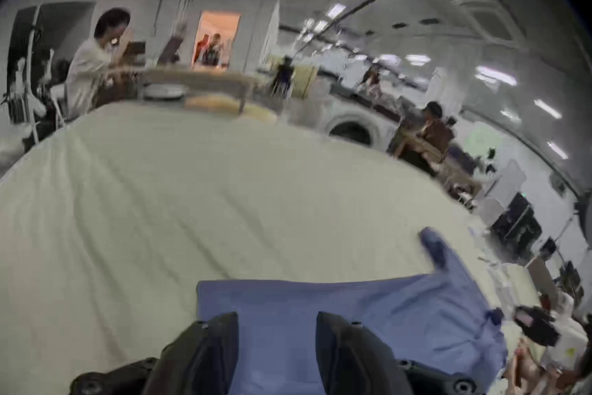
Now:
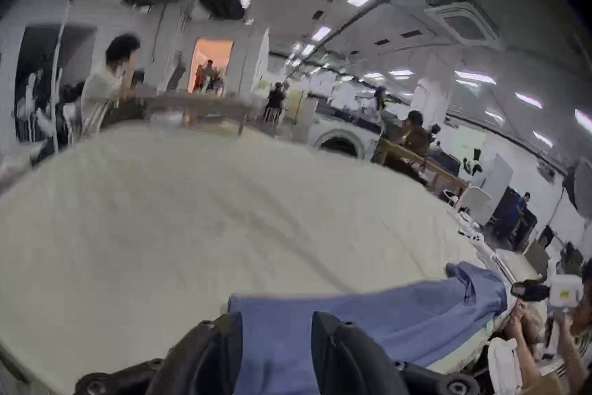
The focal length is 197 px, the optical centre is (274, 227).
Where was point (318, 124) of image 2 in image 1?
[332, 106]
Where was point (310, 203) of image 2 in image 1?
[316, 235]
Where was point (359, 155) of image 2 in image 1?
[373, 143]
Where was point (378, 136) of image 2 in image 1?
[396, 125]
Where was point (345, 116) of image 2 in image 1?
[362, 101]
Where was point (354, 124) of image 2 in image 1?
[370, 110]
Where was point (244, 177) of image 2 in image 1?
[229, 190]
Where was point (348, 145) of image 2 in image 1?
[362, 131]
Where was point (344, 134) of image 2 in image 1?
[359, 119]
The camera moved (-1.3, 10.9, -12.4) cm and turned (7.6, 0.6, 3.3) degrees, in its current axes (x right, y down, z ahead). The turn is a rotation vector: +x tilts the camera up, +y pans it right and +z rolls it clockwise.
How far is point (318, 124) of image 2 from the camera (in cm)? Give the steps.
Match in image 1: (332, 106)
Lens distortion: too large to triangulate
Depth ≈ 127.0 cm
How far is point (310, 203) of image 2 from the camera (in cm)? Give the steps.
Match in image 1: (316, 235)
Lens distortion: small
Corrected for the turn = (316, 235) rotated by (-7.6, -0.6, -3.3) degrees = (316, 259)
Parallax in y = 259 − 203 = 56 px
Pixels from centre = 259 − 227 = 32 px
Depth = (focal length × move down − pixels from centre × move ahead) ÷ parallax = (197 × 10.9 − 32 × (-12.4)) ÷ 56 = (2147.3 − (-396.8)) ÷ 56 = 2544.1 ÷ 56 = 45.4 cm
